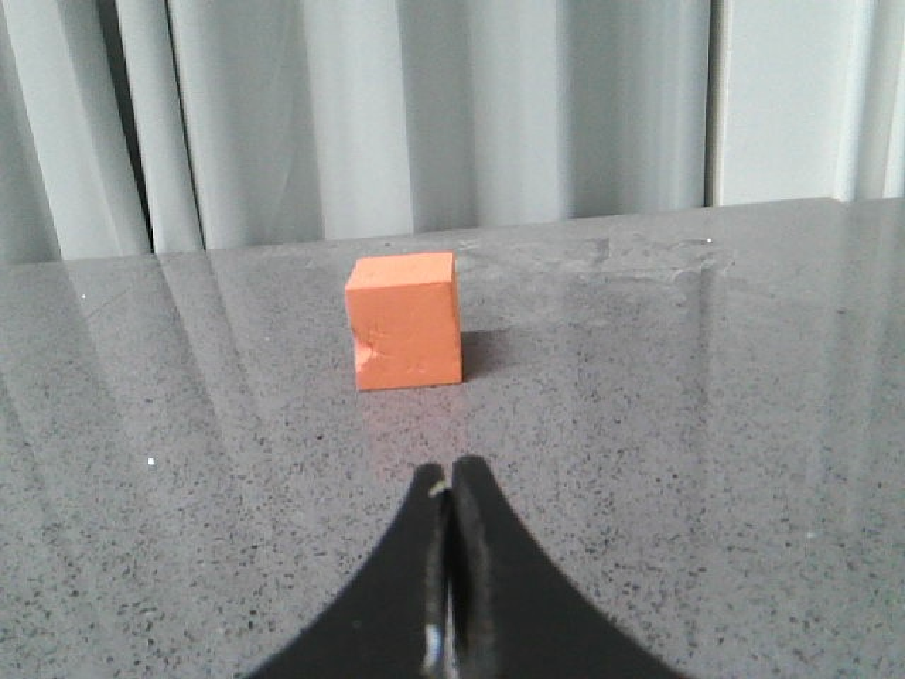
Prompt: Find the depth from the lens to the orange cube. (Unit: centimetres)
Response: 37.6

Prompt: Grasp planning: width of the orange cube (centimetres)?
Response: 5.9

